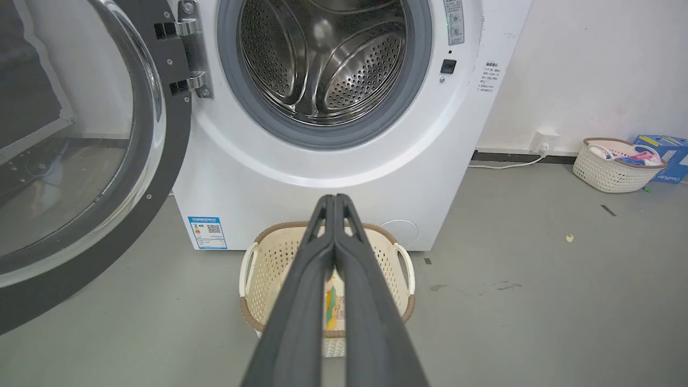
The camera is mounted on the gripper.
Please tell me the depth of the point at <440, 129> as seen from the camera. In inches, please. 19.3 inches
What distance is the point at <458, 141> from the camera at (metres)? 0.501 metres
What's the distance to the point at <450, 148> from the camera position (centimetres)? 50.9 centimetres
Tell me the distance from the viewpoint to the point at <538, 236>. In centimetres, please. 81.8 centimetres
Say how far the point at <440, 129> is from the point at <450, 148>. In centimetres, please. 4.5 centimetres
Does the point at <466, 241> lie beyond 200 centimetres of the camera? No
